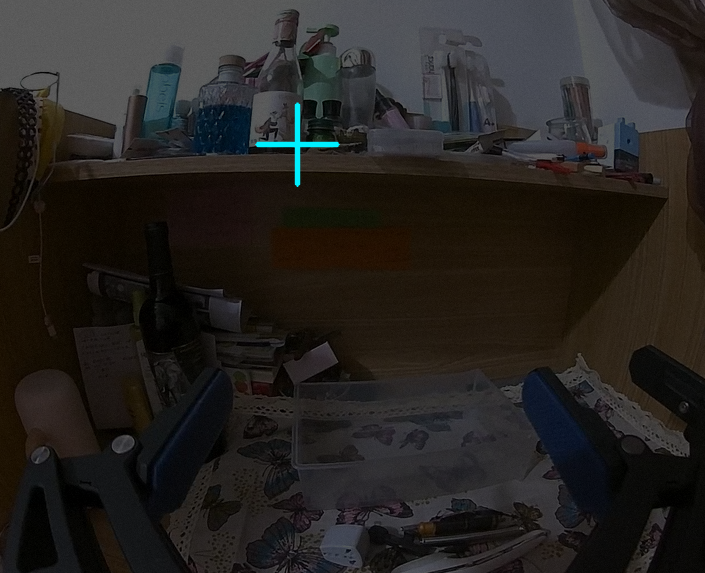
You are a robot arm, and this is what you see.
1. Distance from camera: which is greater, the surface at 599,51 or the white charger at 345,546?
The surface at 599,51
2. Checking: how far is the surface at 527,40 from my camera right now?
45.9 cm
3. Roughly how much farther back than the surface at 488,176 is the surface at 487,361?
29.1 cm
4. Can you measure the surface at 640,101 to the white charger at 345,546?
71.2 cm
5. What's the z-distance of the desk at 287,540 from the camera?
26.4 cm
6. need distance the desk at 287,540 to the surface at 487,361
45.4 cm
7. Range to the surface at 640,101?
35.8 cm
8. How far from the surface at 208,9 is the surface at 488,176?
54.2 cm
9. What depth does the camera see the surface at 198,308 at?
39.2 cm
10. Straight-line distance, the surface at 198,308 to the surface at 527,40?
69.3 cm
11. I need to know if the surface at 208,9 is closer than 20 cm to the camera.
No
